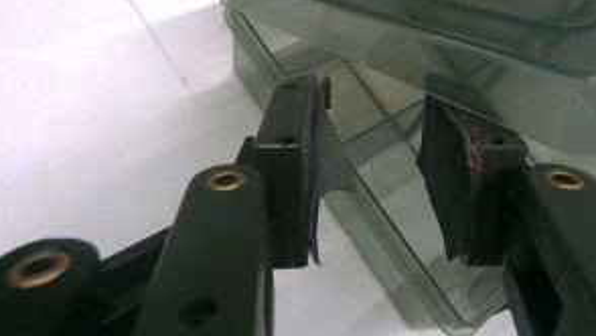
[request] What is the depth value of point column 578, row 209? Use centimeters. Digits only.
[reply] 6.5
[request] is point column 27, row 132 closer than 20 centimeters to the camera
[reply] yes
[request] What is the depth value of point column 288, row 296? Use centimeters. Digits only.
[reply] 15.4
